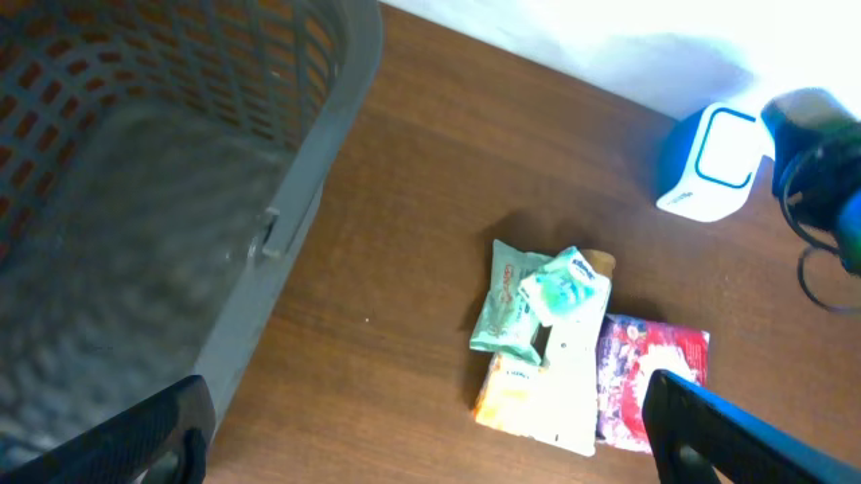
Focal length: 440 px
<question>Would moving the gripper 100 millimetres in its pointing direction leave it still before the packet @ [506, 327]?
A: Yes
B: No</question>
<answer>A</answer>
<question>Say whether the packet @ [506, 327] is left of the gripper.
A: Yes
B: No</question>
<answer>B</answer>
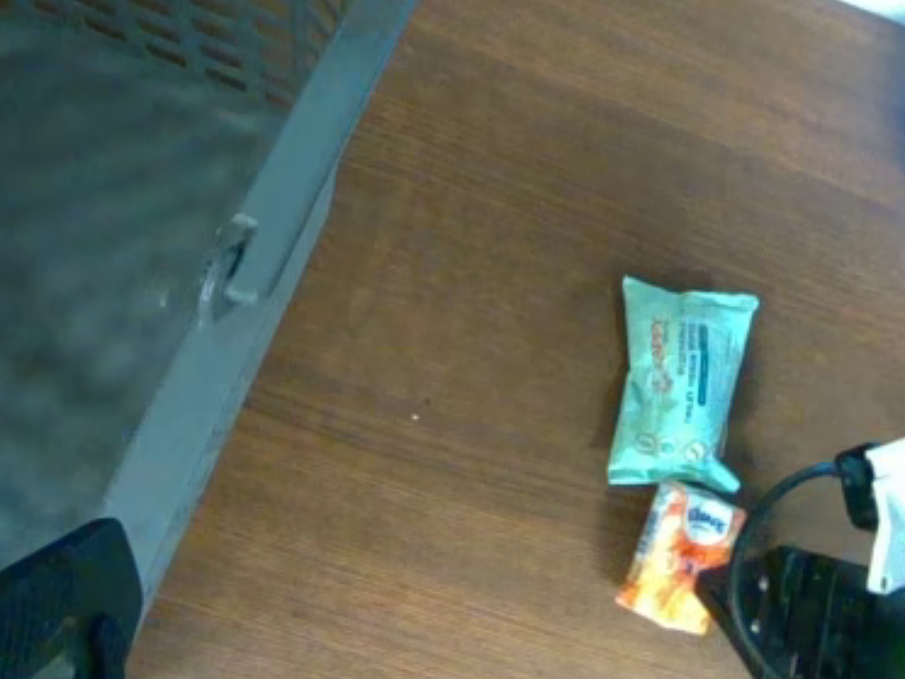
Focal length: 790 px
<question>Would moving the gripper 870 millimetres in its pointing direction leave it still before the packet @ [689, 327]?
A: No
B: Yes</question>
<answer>A</answer>
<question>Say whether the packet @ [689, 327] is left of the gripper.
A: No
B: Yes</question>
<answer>A</answer>
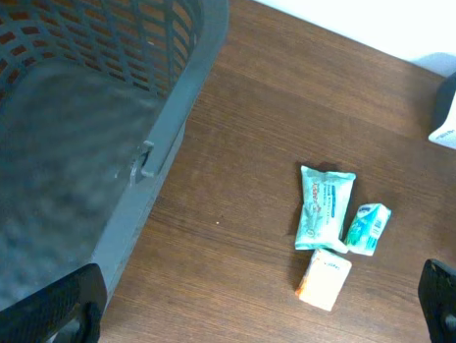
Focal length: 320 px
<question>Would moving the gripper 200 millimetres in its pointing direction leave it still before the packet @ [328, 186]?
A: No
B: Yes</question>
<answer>B</answer>
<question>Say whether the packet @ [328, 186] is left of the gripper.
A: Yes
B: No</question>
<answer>B</answer>
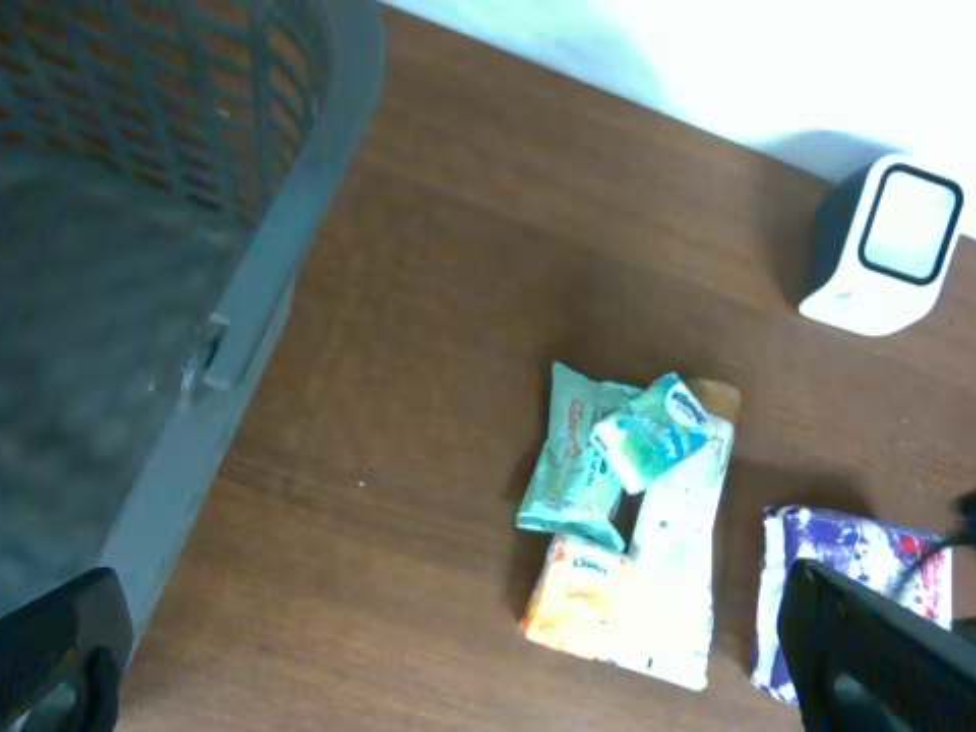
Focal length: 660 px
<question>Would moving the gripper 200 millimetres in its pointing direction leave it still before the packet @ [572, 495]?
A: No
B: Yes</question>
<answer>B</answer>
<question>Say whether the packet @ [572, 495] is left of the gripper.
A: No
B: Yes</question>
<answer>A</answer>
